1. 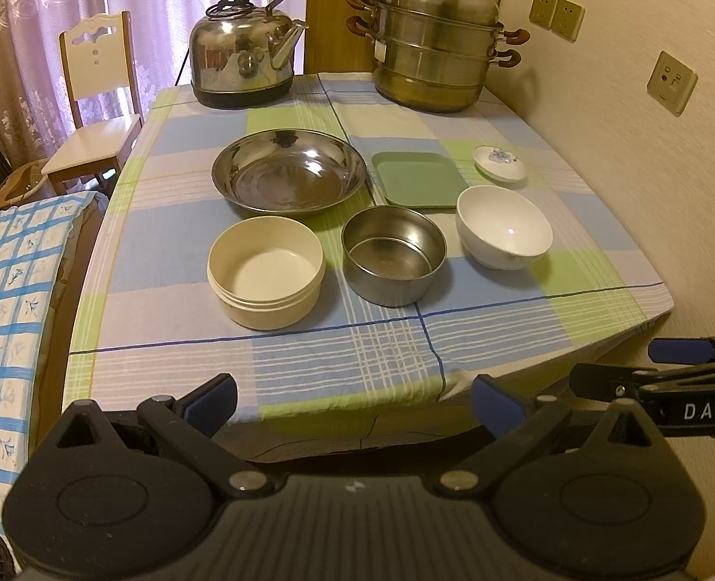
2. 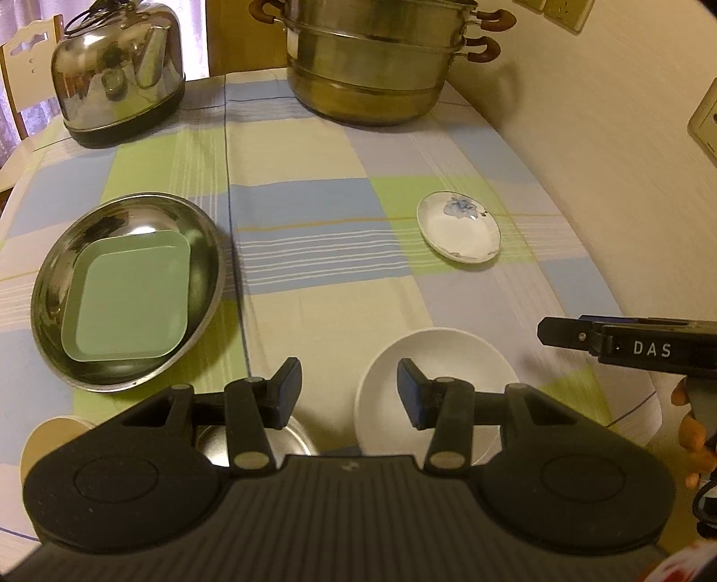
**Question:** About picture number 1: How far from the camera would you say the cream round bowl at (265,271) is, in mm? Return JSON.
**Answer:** {"value_mm": 386}

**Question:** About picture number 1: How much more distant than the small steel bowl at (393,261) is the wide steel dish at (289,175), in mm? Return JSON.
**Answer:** {"value_mm": 78}

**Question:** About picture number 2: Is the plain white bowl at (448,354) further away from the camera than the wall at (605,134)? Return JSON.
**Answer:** {"value": false}

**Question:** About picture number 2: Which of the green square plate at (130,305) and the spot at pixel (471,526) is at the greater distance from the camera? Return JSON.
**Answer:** {"value": "green square plate at (130,305)"}

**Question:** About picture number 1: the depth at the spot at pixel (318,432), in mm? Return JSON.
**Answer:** {"value_mm": 335}

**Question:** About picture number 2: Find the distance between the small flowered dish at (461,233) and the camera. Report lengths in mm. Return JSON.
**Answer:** {"value_mm": 361}

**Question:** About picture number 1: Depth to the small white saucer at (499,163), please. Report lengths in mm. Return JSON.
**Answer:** {"value_mm": 550}

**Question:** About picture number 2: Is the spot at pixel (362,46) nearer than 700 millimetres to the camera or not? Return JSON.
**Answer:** {"value": true}

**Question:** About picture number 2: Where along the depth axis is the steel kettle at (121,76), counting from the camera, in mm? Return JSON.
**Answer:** {"value_mm": 307}

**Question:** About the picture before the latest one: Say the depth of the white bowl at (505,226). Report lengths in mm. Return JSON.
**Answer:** {"value_mm": 425}

